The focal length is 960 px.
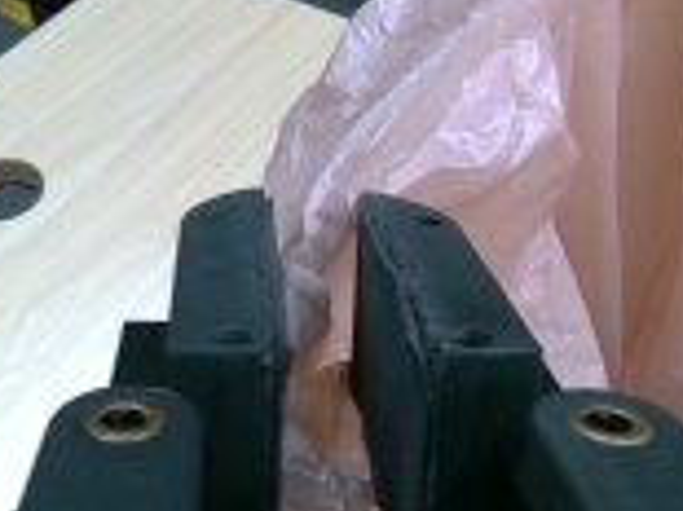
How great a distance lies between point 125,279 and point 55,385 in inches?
2.77

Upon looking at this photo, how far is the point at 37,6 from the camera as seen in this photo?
164.0 cm

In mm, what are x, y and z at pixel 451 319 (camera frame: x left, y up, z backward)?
(-9, -5, -83)

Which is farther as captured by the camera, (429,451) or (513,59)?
(513,59)

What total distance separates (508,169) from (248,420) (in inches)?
2.94

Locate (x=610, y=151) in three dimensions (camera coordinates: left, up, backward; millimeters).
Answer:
(-49, 19, -183)

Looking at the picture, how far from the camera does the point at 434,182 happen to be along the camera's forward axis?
133 mm

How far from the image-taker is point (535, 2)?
0.153 meters

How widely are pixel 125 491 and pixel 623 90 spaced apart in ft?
0.462

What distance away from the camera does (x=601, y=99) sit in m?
0.177

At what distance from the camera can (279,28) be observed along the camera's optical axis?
24.84 inches

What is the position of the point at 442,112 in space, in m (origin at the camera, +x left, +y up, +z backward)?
(-0.014, 0.020, -0.138)

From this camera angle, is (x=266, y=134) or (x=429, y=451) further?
(x=266, y=134)

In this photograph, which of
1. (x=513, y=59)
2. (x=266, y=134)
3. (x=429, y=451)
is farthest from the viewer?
(x=266, y=134)

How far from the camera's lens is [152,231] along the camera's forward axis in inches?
19.85

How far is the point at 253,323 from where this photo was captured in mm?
82

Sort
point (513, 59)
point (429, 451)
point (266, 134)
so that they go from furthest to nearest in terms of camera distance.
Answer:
point (266, 134)
point (513, 59)
point (429, 451)

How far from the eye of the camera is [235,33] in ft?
2.053

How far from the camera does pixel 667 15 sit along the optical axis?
173 millimetres

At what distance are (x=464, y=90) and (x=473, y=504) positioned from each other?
0.248 ft

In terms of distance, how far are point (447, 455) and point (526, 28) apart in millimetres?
89

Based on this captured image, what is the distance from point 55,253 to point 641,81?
1.221 ft
